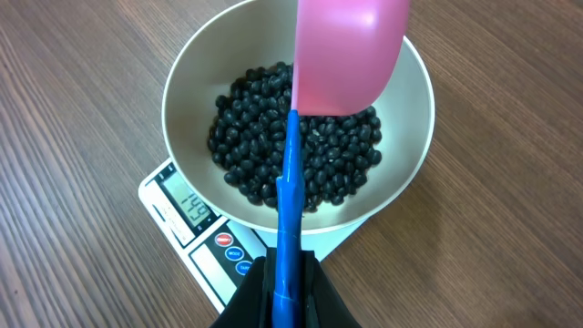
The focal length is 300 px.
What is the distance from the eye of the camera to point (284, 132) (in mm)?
219

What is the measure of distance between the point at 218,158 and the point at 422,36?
0.252 meters

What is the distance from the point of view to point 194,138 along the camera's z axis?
0.687ft

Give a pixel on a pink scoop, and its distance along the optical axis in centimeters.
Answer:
[346,55], 8.6 centimeters

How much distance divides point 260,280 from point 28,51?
41.5cm

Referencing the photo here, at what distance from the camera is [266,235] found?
235 mm

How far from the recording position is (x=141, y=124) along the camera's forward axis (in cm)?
29.7

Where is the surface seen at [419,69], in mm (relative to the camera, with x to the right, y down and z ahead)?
(84, -60, 189)

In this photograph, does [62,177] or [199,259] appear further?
[62,177]

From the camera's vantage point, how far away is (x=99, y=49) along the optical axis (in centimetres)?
32.7

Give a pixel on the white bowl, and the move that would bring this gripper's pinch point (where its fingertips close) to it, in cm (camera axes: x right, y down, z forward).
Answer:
(187, 128), offset (-6.9, -5.8, 10.8)

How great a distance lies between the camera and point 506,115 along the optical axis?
0.923 feet

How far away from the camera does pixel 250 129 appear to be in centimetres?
21.9

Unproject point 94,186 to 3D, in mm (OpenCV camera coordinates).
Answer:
(-185, 22, 280)

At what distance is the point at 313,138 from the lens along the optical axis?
0.227 metres

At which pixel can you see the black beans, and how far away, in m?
(256, 137), 0.216 m

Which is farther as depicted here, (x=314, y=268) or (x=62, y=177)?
(x=62, y=177)

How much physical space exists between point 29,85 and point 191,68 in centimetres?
24.3

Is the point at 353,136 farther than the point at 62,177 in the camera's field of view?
No

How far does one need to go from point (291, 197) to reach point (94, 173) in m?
0.282
